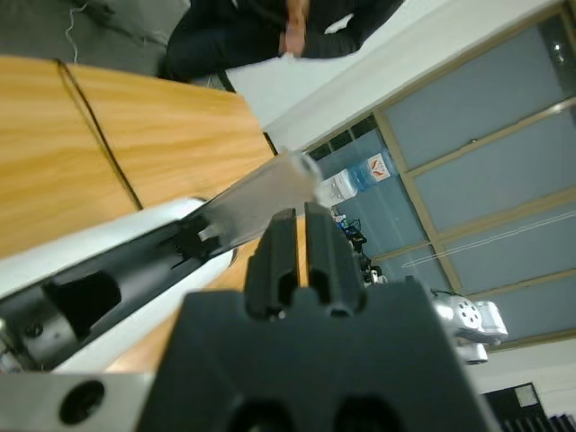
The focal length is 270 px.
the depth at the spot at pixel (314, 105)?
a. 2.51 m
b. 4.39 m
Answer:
a
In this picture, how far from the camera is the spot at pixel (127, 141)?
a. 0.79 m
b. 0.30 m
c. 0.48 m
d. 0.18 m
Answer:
c
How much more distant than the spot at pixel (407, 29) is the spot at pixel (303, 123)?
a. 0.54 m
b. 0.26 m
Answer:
a
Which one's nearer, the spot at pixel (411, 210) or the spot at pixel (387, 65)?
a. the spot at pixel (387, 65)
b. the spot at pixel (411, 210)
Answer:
a
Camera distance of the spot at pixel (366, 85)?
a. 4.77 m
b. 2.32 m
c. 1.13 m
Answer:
b
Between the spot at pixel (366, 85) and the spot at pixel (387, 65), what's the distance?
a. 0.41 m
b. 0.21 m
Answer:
b
